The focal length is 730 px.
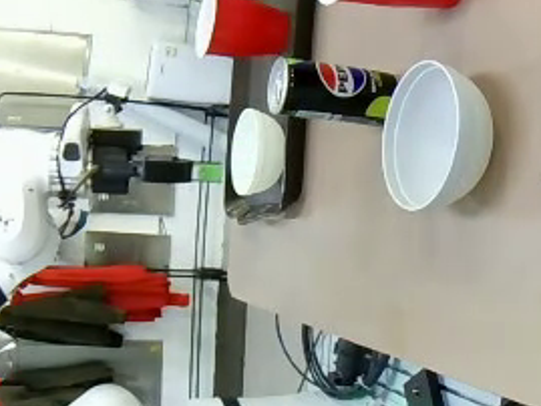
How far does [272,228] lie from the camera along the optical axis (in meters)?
0.990

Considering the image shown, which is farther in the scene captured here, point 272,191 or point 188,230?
point 188,230

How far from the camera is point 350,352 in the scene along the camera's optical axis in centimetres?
98.0

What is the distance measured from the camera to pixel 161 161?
3.237 feet

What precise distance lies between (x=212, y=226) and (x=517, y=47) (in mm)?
3838

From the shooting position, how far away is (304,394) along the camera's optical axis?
1.038 m

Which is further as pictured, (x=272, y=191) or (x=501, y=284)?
(x=272, y=191)

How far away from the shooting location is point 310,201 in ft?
2.832

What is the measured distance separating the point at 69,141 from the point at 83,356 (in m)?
3.471

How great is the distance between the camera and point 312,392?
3.433ft

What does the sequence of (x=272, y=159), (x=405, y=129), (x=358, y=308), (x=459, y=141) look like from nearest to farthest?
(x=459, y=141), (x=405, y=129), (x=358, y=308), (x=272, y=159)

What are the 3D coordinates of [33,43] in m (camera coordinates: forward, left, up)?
(3.873, 1.324, 0.901)

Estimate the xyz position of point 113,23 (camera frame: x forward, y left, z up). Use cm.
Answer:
(402.0, 90.1, 102.5)

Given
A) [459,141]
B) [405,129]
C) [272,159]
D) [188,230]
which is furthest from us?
[188,230]

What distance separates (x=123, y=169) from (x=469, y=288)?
1.788 feet

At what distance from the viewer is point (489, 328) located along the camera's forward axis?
1.652 feet

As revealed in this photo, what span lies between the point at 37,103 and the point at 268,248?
10.551 feet

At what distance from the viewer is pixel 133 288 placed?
3982 mm

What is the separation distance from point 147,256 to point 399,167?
145.59 inches

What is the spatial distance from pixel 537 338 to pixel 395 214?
0.760ft

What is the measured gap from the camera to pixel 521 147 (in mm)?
487

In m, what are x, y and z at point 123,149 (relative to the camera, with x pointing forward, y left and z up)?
(0.948, 0.193, 0.072)
